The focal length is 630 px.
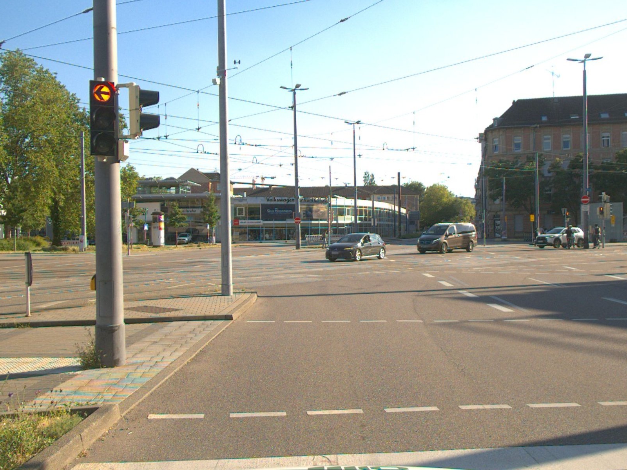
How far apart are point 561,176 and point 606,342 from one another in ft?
247

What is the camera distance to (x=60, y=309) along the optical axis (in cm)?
1359

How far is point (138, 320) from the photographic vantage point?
36.5 ft

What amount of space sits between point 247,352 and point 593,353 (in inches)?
184

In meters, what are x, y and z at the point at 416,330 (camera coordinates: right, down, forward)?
(1.71, 1.51, 10.51)

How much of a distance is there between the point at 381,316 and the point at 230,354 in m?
4.57

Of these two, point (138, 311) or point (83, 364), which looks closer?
point (83, 364)

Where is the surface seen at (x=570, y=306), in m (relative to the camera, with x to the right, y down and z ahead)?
(5.74, 1.53, 14.04)

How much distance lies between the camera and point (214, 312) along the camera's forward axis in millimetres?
11686

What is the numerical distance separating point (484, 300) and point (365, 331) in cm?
589

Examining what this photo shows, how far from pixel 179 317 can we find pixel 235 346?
2.73m

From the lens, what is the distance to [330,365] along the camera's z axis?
752 centimetres

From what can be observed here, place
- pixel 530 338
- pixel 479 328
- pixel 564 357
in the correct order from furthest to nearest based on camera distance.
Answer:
1. pixel 479 328
2. pixel 530 338
3. pixel 564 357

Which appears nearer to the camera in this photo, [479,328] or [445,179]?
[479,328]

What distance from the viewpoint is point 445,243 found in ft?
138

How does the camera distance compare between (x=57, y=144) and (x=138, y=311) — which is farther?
(x=57, y=144)

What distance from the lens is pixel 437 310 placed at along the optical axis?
13.5 metres

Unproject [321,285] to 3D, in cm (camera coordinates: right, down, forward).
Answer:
(23, 143, 1884)

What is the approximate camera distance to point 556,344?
9.16 meters

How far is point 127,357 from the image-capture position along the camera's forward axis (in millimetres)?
7669

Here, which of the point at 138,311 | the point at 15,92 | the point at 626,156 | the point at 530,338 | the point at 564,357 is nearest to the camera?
the point at 564,357

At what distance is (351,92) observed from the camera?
64.0 ft

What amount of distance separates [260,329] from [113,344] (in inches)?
135
